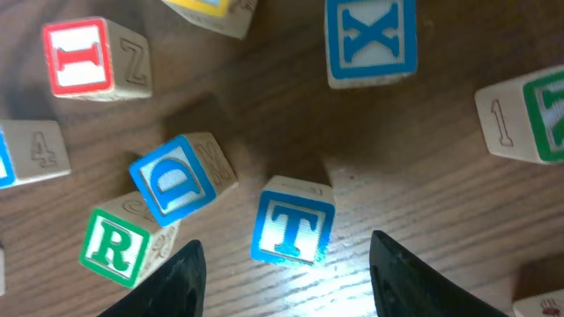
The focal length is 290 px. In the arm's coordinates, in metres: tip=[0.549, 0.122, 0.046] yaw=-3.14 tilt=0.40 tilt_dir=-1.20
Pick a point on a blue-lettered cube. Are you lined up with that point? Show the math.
Blue-lettered cube: pixel (296, 203)
Where the gripper would land: (286, 241)
Offset right in the image: about 0.004 m
Offset up in the image: about 0.016 m
Image right, in the arm's axes = (cos(yaw), sin(yaw)) = (cos(-3.14), sin(-3.14)) = (-1.000, -0.002)
Image up, in the arm's axes = (-sin(yaw), cos(yaw)) = (0.002, -1.000)
Move = offset right * image right + offset up * image up = 0.004 * (-1.000, -0.002) + 0.016 * (0.002, -1.000) = (-0.004, -0.016) m
Target = tip + move = (0.549, 0.122) + (-0.004, -0.016) = (0.545, 0.106) m
Distance to move = sqrt((-0.004)^2 + (-0.016)^2) = 0.016 m
Lined up (within 0.02 m)? 0.016 < 0.02, so yes
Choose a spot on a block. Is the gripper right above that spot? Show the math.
Block: pixel (97, 52)
Where the gripper would land: (286, 241)
Offset right in the image: about -0.080 m
Offset up in the image: about 0.076 m
Image right, in the arm's axes = (cos(yaw), sin(yaw)) = (cos(-3.14), sin(-3.14)) = (-1.000, -0.002)
Image up, in the arm's axes = (-sin(yaw), cos(yaw)) = (0.002, -1.000)
Move = offset right * image right + offset up * image up = -0.080 * (-1.000, -0.002) + 0.076 * (0.002, -1.000) = (0.080, -0.076) m
Target = tip + move = (0.549, 0.122) + (0.080, -0.076) = (0.629, 0.046) m
Distance to move = sqrt(0.080^2 + (-0.076)^2) = 0.110 m
Lined up (within 0.02 m)? 0.110 >= 0.02, so no
